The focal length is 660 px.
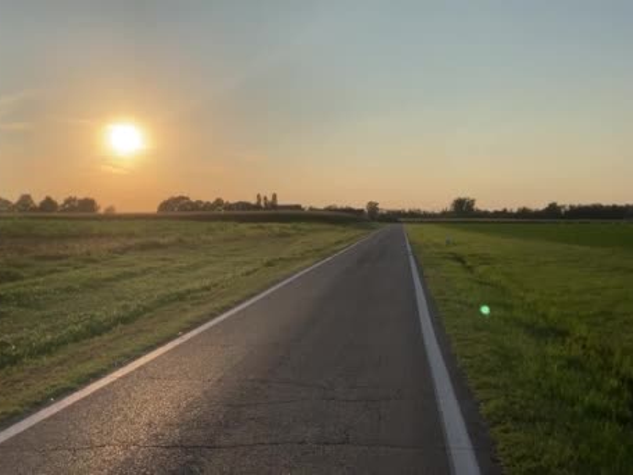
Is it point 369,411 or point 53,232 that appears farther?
point 53,232

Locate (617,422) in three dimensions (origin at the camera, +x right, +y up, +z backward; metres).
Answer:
(2.80, -1.73, -6.21)

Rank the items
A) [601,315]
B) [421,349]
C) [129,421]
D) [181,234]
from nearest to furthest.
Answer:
[129,421] → [421,349] → [601,315] → [181,234]

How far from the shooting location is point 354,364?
27.9 feet

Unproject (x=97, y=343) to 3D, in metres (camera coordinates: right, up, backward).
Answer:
(-3.37, -1.64, -10.23)

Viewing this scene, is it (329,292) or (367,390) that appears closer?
(367,390)

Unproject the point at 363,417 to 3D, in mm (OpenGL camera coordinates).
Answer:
(432, -1673, -6182)

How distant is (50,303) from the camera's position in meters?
14.9

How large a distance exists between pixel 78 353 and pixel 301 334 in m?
3.43

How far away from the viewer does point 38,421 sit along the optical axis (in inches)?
240

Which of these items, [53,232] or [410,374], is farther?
[53,232]

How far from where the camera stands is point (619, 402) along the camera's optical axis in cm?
690

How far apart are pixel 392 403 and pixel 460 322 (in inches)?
222

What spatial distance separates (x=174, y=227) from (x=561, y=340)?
6659 cm

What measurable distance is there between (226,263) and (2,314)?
1552cm

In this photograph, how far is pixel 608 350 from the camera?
10.0 metres

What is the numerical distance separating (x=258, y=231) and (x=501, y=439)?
220ft

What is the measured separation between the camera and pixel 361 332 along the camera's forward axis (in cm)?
1096

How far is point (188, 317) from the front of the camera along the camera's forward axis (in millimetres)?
12719

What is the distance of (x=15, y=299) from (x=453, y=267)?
678 inches

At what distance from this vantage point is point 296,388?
7284mm

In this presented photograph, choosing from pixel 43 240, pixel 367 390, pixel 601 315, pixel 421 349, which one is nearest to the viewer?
pixel 367 390

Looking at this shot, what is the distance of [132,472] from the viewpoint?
479 centimetres
